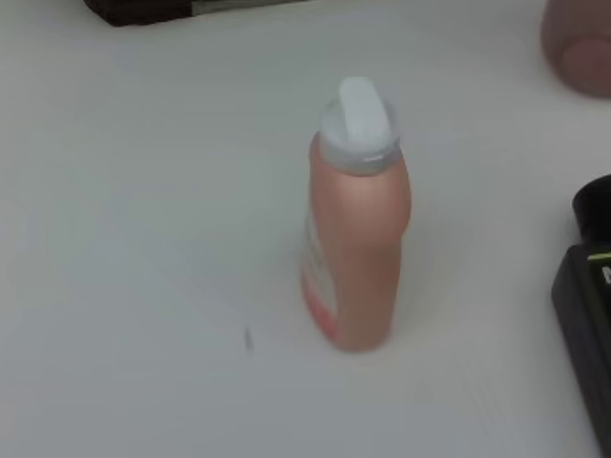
(1) Please identify which of the surface at (536, 17) and the surface at (290, 261) is nearest the camera.
Solution: the surface at (290, 261)
(2) Taking the surface at (448, 450) as the reference, how far behind it is the surface at (504, 29) in depth? (in cm) Roughly is fine.
Solution: about 14 cm
